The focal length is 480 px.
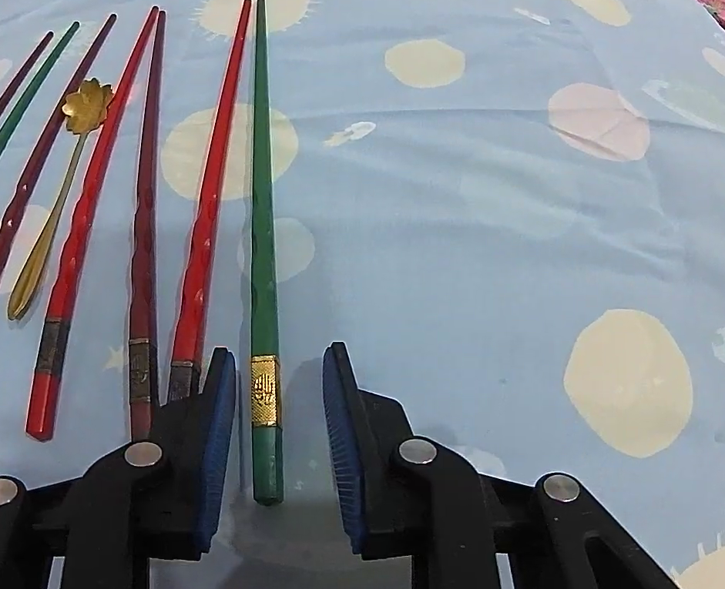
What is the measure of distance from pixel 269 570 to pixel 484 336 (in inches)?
3.39

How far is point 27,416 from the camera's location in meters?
0.121

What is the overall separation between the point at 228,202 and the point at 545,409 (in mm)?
121

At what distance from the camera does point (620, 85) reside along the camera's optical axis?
18.4 centimetres

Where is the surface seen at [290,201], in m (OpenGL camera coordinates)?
(-0.024, 0.031, -0.157)

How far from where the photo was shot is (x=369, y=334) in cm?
13.6

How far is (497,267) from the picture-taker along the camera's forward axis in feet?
0.474

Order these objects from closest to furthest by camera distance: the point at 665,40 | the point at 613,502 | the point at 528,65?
1. the point at 613,502
2. the point at 528,65
3. the point at 665,40

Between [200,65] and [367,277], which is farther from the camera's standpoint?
[200,65]

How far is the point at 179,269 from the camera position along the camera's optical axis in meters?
0.145

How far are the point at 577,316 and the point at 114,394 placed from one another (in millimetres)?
141

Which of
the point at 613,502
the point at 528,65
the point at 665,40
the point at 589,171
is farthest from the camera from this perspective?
the point at 665,40

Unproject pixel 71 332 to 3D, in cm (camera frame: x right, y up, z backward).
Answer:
(-9.3, -1.4, -13.4)

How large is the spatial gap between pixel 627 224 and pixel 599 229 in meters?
0.013

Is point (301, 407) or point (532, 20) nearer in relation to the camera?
point (301, 407)

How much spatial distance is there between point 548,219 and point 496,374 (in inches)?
2.27

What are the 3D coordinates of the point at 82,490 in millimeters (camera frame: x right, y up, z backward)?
(-43, -33, -62)

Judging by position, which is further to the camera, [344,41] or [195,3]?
[195,3]

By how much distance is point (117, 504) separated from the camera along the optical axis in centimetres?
6.1

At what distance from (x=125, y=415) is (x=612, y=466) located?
140mm

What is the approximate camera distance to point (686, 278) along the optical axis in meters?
0.141

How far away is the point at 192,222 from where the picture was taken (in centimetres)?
15.4

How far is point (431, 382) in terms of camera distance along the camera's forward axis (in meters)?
0.129
